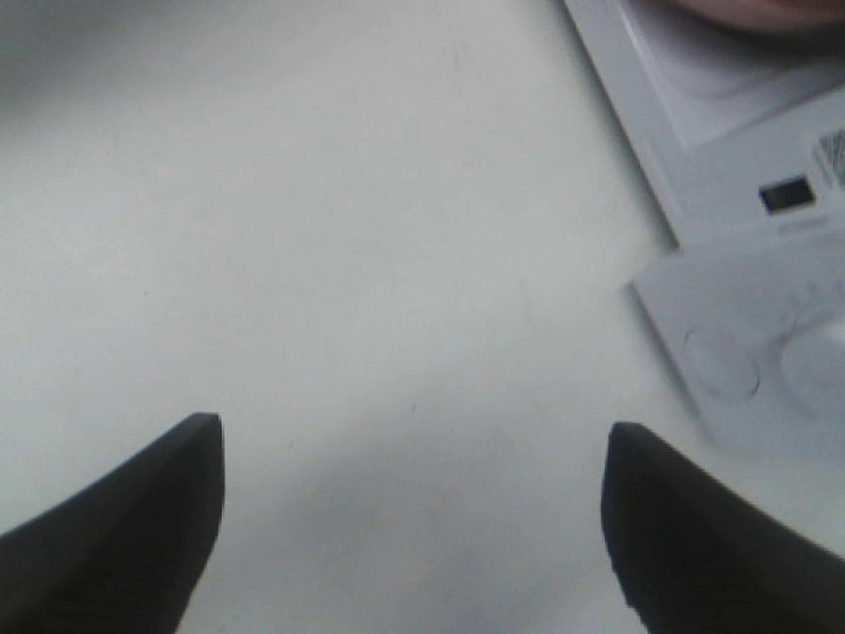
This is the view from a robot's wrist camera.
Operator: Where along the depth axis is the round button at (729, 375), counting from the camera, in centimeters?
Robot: 28.5 centimeters
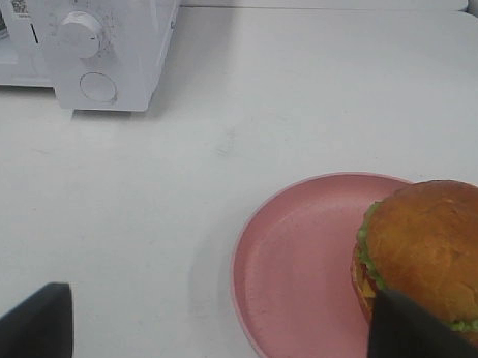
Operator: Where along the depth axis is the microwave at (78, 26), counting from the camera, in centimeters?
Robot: 44.6 centimeters
